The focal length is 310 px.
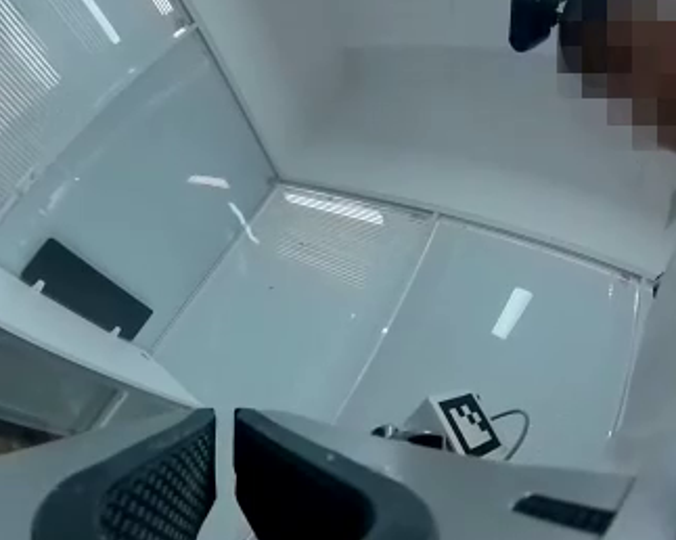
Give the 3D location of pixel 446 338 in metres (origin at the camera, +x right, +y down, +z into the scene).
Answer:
(0.535, 0.325, 1.588)

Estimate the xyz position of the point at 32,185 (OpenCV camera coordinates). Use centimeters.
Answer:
(-125.6, -36.9, 89.0)

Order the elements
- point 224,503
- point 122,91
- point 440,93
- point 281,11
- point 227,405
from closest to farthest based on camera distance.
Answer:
1. point 122,91
2. point 224,503
3. point 227,405
4. point 281,11
5. point 440,93

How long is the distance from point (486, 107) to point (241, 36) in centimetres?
187.8

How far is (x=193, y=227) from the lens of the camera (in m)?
1.787

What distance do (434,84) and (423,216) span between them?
147.3 cm

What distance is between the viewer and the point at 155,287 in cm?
166.2

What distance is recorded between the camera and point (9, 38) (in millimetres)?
598

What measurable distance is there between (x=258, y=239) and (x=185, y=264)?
0.534m

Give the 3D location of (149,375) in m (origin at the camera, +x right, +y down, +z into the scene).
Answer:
(-0.891, 0.545, 1.322)

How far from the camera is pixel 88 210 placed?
1.164 m

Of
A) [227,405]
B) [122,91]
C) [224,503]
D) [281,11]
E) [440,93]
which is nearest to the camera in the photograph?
[122,91]

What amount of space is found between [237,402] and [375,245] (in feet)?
3.856

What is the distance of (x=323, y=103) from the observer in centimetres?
260.8

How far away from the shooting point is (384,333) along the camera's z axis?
64.77 inches

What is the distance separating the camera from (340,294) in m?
1.791

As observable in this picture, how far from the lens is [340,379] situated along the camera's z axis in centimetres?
155.8

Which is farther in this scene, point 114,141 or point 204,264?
point 204,264

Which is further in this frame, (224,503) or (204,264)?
(204,264)

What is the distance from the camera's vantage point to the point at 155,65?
48.82 inches

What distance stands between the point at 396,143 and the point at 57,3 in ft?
7.360

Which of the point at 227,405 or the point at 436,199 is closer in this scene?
the point at 227,405

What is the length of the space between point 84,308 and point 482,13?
3293 millimetres
